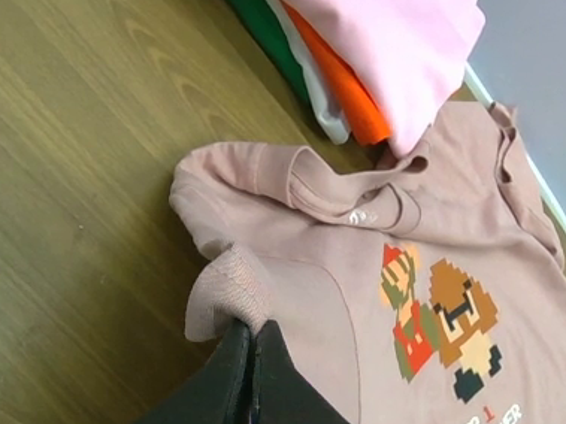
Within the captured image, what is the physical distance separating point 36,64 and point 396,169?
0.260 m

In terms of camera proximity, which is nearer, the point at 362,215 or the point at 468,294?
the point at 362,215

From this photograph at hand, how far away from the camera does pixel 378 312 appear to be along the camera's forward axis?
1.362 ft

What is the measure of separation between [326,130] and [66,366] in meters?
0.248

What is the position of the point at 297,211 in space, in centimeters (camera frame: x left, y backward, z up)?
(-1.0, -39.7, 0.0)

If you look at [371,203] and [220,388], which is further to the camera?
[371,203]

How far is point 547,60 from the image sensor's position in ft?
2.008

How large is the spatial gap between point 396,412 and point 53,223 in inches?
10.23

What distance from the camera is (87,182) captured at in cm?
32.6

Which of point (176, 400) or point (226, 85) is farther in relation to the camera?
point (226, 85)

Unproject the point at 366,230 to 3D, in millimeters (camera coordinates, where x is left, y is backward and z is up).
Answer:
(-62, -436, -14)

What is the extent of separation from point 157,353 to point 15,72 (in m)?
0.171

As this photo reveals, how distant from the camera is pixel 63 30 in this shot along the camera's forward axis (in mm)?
350

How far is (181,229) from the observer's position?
1.164 ft

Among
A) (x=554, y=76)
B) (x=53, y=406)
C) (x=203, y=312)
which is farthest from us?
(x=554, y=76)

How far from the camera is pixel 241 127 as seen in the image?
1.352 ft

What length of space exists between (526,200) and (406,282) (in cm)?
23.2

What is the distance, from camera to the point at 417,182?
499mm

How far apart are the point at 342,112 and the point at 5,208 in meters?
0.239

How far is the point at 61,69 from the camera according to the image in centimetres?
34.0

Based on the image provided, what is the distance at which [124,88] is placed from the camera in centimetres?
36.3

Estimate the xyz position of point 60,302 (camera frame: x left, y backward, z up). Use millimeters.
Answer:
(114, -295, -46)

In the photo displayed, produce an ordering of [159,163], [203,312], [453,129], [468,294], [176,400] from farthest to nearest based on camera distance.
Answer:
1. [453,129]
2. [468,294]
3. [159,163]
4. [203,312]
5. [176,400]
